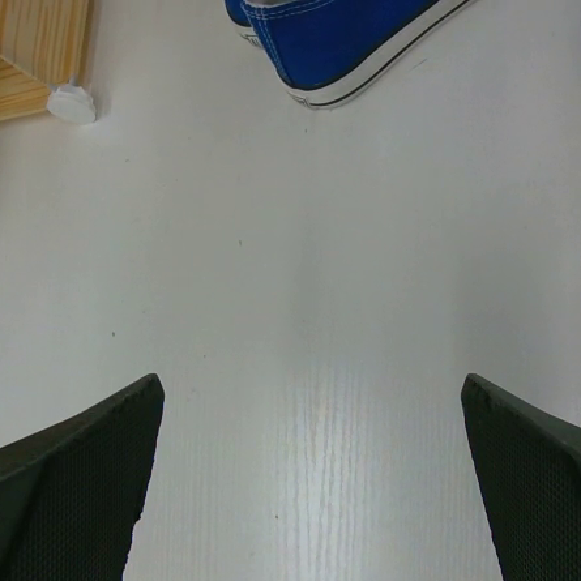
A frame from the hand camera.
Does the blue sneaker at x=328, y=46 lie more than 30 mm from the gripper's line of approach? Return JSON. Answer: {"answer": false}
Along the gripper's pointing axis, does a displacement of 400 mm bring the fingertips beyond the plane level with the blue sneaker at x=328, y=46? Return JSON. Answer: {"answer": true}
